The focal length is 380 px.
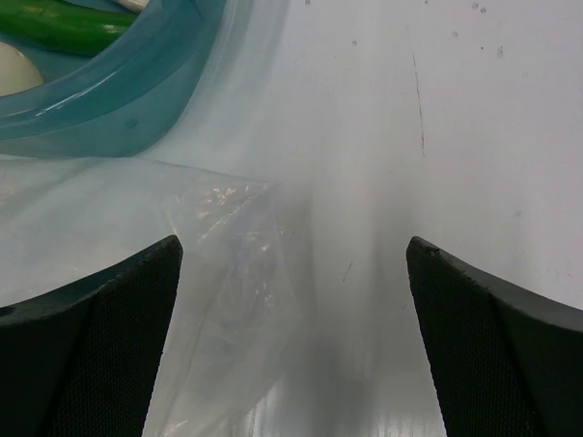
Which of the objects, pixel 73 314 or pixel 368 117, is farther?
pixel 368 117

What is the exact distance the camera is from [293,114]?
0.745ft

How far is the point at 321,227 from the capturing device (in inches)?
8.21

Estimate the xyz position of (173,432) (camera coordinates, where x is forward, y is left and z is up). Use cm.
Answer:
(17.6, 5.6, -10.1)

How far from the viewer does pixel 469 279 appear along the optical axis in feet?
0.31

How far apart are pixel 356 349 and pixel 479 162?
0.414 feet

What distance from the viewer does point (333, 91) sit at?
0.23 metres

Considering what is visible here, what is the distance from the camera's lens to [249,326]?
192 millimetres

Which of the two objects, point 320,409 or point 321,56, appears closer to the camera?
point 320,409

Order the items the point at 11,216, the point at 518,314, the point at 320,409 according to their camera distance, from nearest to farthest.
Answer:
1. the point at 518,314
2. the point at 320,409
3. the point at 11,216

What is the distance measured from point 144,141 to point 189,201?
4.3 cm

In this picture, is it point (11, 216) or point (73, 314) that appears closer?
point (73, 314)

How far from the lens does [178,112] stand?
8.45 inches

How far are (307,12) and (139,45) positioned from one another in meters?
0.14

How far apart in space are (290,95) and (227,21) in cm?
6.3

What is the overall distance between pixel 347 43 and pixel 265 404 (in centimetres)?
21.6

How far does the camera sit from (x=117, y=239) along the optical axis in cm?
20.4

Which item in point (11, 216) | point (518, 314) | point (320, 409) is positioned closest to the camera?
point (518, 314)

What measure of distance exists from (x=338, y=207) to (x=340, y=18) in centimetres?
13.1

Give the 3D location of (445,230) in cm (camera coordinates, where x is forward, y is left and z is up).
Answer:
(20.2, -8.4, -0.5)

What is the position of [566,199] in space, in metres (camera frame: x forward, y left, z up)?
(0.206, -0.154, 0.011)

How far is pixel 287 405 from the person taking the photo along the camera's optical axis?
0.580 feet

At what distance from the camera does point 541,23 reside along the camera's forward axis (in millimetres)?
238
